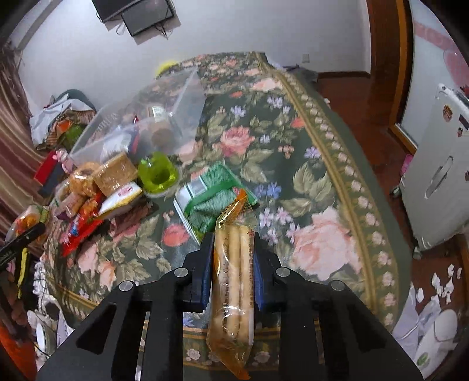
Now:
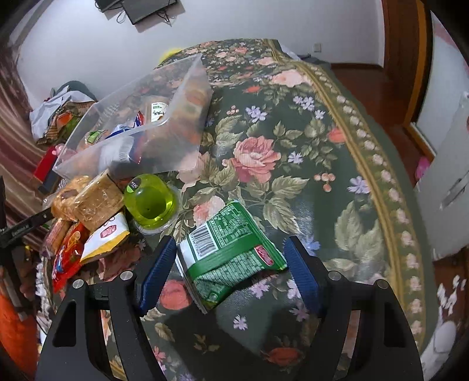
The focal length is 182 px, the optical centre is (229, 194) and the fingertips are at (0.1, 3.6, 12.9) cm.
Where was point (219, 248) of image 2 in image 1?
[208, 188]
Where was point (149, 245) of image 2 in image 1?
[156, 203]
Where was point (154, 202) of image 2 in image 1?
[162, 171]
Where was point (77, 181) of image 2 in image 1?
[91, 164]
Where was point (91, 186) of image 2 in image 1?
[113, 160]
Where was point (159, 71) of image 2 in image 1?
[158, 82]
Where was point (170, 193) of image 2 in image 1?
[173, 167]
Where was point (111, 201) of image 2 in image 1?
[127, 173]
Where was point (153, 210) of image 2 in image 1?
[160, 177]
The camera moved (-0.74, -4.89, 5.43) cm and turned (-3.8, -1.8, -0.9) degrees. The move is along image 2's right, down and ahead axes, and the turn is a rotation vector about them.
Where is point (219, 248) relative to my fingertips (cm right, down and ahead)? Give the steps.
Same point in image 1: (208, 188)
Lens distortion: small
Without the rotation = (208, 188) rotated by (3.8, 1.8, 0.9) degrees = (214, 176)
Parallax in y = 176 - 248 = -72 px
Pixels from centre = 176 - 194 = -18 px
Depth = (focal length * move down - pixels from centre * move ahead) / parallax = (182 * (-4.89) - (-18) * 5.43) / (-72) = (-889.98 - (-97.74)) / (-72) = -792.24 / (-72) = 11.0 cm
Right of the camera = (x - centre x) * depth / focal length = (219 - 229) * 11.0 / 182 = -0.6 cm
Down from the camera = (y - centre y) * depth / focal length = (248 - 194) * 11.0 / 182 = 3.3 cm
From the fingertips = (right, down, depth) - fingertips = (-0.6, 3.3, 11.0) - (0.1, 3.6, 12.9) = (-0.7, -0.3, -1.9) cm
Is that point where the fingertips would close? yes
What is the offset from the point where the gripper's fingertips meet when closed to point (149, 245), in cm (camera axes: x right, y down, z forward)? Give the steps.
Same point in image 1: (156, 203)
Lens distortion: too large to triangulate
Depth by eye: about 14.5 cm
Right of the camera: about -7.0 cm
Down from the camera: about 4.5 cm
From the fingertips = (right, down, depth) - fingertips = (-7.0, 4.5, 14.5) - (0.1, 3.6, 12.9) = (-7.1, 0.9, 1.6) cm
Is that point where the fingertips would close? no
